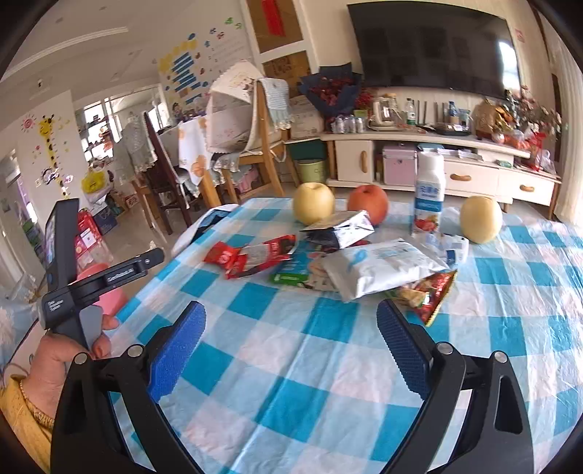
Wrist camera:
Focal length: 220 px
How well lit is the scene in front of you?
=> Bright and well lit
Checking: how far is the spot at <193, 410> from my camera right now? Roughly is fine.
=> It's roughly 17 cm from the lens.
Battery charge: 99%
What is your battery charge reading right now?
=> 99%
Which of the red apple seen at <368, 202> and the green packet seen at <292, 279> is the camera farther from?
=> That would be the red apple.
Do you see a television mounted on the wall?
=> Yes, on the back wall
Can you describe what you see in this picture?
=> A table with a blue and white checked cover holds fruit, a bottle and several wrappers and packets, with a hand holding a black device at the left and a living space with a TV and chairs behind.
At what distance from the camera does the red wrapper seen at <222, 253> appear? Roughly is fine.
=> 36 cm.
Which is closer: the point seen at <430, 193>, the big white bag seen at <379, 264>?
=> The big white bag, it seems.
